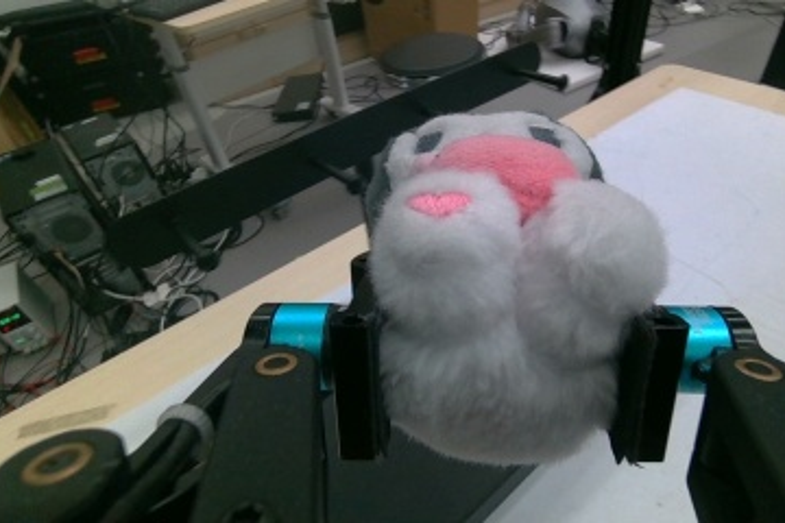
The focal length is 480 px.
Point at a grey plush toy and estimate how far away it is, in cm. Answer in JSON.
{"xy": [513, 288], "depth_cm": 6.9}
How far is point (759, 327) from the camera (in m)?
0.35
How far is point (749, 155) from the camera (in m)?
0.52
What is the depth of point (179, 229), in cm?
19.1
